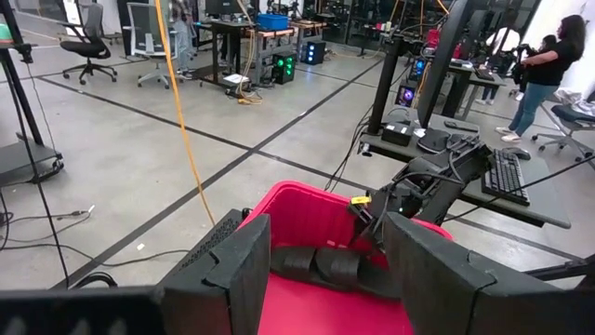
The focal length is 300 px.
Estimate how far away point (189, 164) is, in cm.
271.4
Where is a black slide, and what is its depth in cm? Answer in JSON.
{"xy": [331, 268], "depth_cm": 72.8}
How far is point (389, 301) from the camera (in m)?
0.728
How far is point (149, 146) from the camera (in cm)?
288.9
